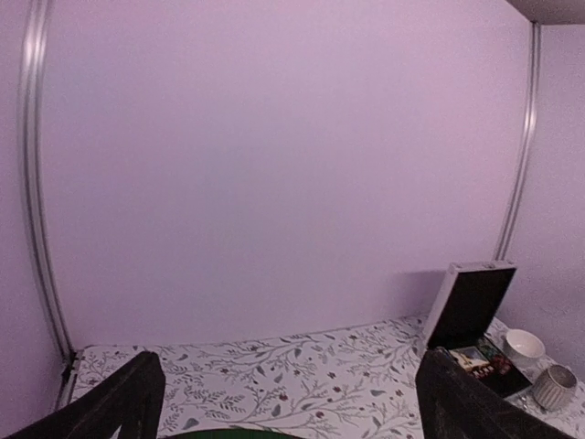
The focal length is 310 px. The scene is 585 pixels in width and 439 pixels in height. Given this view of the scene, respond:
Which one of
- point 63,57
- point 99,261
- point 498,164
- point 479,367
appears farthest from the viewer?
point 498,164

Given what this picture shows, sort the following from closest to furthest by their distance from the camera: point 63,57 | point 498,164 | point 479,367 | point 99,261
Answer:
point 63,57 < point 99,261 < point 479,367 < point 498,164

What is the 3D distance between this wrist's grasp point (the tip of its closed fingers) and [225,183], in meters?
0.463

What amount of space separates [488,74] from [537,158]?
31.0 centimetres

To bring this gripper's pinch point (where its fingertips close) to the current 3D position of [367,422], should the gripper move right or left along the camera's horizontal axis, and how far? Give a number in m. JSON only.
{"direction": "right", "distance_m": 0.136}

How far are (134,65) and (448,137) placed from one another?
668 millimetres

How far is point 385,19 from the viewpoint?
0.520 m

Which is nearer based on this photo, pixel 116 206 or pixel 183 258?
pixel 116 206

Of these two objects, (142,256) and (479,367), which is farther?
(479,367)

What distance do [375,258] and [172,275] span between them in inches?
17.21

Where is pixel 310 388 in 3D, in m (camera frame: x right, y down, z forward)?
(0.039, 0.327, 0.529)

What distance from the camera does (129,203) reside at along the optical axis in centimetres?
48.4

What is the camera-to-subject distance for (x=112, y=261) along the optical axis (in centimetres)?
50.2

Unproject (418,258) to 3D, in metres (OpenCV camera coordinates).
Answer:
(0.324, 0.108, 0.736)

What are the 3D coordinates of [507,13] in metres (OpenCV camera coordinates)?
(0.619, -0.573, 0.604)

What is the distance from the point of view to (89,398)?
0.059m

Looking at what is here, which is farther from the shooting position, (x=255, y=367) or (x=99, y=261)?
(x=255, y=367)

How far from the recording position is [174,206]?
1.678 feet

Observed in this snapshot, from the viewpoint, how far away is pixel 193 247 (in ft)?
1.790

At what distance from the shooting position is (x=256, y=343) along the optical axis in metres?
0.641

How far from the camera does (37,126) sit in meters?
0.384

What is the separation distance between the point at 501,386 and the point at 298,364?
453 mm

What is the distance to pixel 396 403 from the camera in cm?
49.5

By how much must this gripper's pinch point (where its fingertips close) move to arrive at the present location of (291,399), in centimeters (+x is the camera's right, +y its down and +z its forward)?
(0.2, 28.1, 40.5)

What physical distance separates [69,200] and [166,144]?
202 mm

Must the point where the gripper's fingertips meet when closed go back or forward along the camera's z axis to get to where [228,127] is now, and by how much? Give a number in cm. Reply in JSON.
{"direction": "forward", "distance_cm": 40.9}

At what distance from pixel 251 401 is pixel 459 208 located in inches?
26.26
